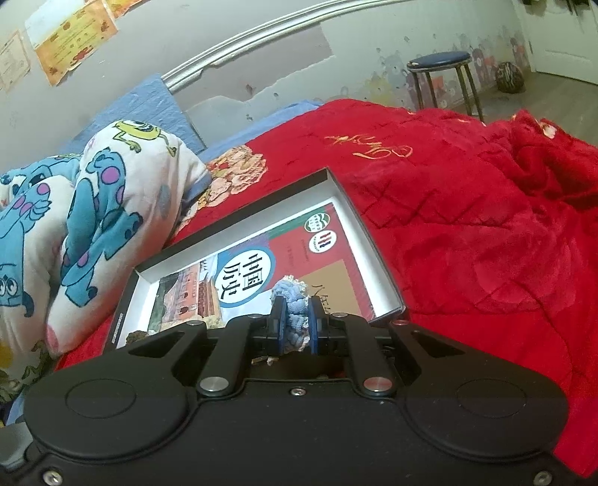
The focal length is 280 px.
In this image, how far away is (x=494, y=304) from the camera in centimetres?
15.0

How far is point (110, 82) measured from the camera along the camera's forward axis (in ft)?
2.643

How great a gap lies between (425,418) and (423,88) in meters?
1.452

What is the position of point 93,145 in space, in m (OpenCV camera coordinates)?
(-0.401, -0.177, 0.419)

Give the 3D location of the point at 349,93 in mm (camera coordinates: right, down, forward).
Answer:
(239, -662, 1168)

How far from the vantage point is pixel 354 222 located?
0.265m

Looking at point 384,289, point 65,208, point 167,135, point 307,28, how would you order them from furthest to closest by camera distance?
point 307,28 > point 167,135 > point 65,208 > point 384,289

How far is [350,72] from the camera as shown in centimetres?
112.4

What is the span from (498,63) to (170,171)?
7.376 ft

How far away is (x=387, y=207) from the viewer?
10.60 inches

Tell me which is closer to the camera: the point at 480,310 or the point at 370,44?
the point at 480,310

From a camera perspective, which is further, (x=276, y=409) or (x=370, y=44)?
(x=370, y=44)

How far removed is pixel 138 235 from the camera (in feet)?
1.270

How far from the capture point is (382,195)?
28.0 centimetres

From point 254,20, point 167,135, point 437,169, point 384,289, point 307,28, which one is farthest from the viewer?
point 307,28

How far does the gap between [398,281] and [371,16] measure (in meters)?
1.398

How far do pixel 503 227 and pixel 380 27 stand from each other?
1.364 m

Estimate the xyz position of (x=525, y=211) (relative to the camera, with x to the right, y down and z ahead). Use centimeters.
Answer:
(20.4, -2.2, 18.8)

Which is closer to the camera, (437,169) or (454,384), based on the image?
(454,384)

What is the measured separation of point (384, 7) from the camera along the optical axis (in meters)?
1.005

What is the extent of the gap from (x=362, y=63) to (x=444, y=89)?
0.582 metres

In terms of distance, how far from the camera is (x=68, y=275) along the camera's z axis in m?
0.353

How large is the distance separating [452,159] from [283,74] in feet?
3.326
